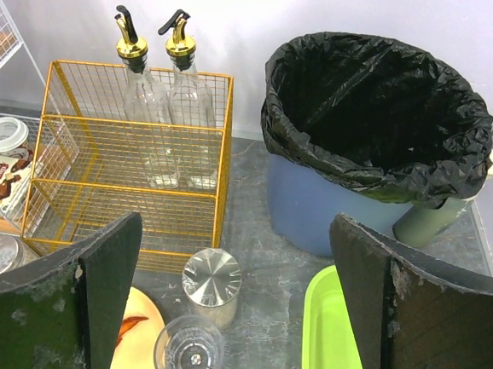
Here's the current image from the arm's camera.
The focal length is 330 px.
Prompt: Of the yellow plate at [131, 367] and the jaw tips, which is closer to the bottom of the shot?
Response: The yellow plate at [131, 367]

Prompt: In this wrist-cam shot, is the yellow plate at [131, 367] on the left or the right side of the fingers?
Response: Left

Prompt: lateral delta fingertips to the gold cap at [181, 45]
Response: 60 millimeters left

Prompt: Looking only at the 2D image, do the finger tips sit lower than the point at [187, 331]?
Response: No

